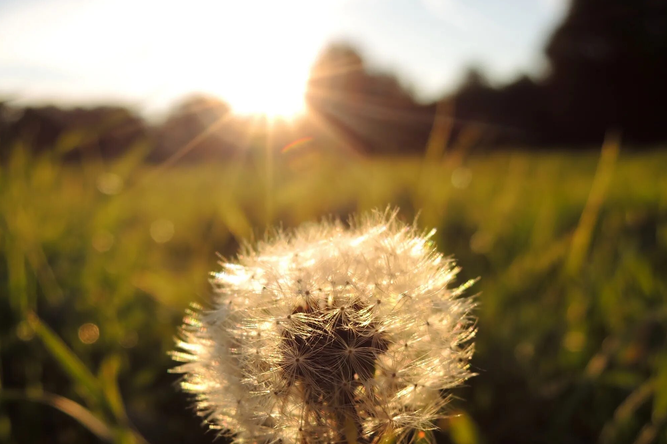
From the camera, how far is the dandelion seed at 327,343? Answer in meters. 0.126m.
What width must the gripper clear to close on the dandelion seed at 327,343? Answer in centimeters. 4.6cm.
